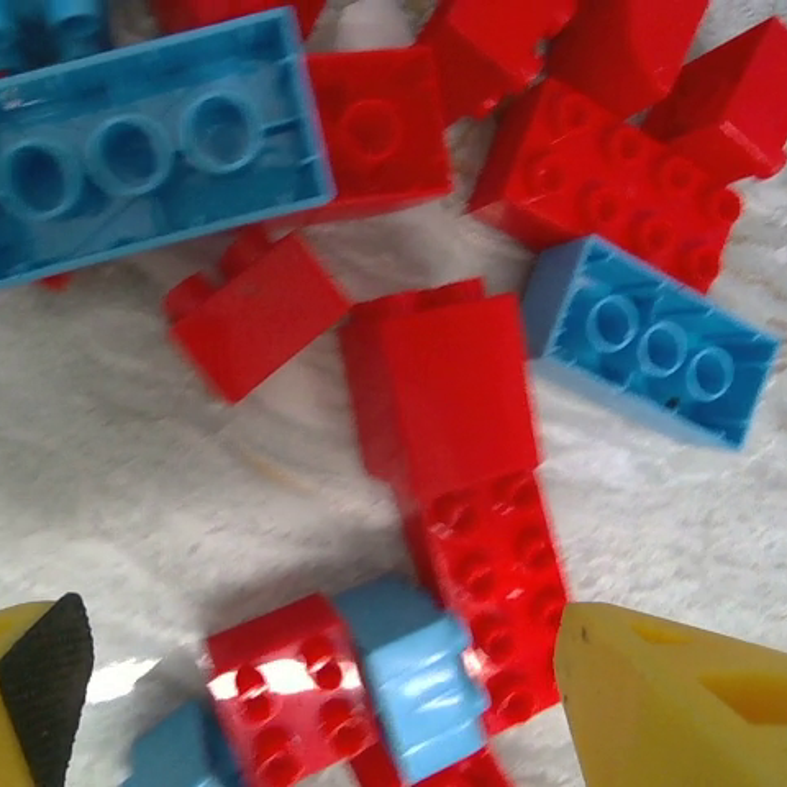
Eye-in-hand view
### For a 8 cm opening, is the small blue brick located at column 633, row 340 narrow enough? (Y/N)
Y.

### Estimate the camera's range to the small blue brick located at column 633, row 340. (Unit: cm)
15.8 cm.

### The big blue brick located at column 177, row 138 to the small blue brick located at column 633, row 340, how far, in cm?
11.7 cm.

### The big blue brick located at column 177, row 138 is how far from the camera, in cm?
11.0 cm.

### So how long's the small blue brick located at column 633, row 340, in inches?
2.6 in.

